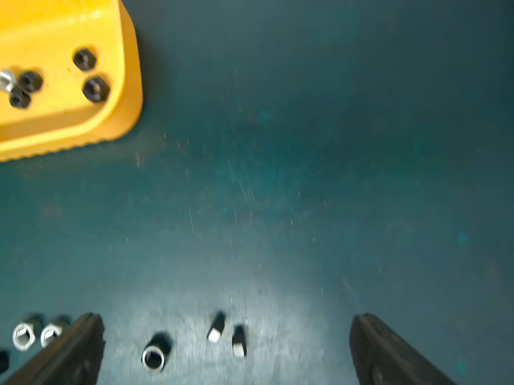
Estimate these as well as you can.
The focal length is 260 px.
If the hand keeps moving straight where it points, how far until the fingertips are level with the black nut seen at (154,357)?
The fingertips would draw even with the black nut seen at (154,357) after a forward move of 0.092 m.

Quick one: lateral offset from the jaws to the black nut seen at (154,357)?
The left-right offset of the black nut seen at (154,357) with respect to the end effector is 0.067 m to the left.

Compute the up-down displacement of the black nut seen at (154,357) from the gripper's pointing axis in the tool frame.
Relative to where the jaws point in the wrist view, the black nut seen at (154,357) is 0.166 m down.

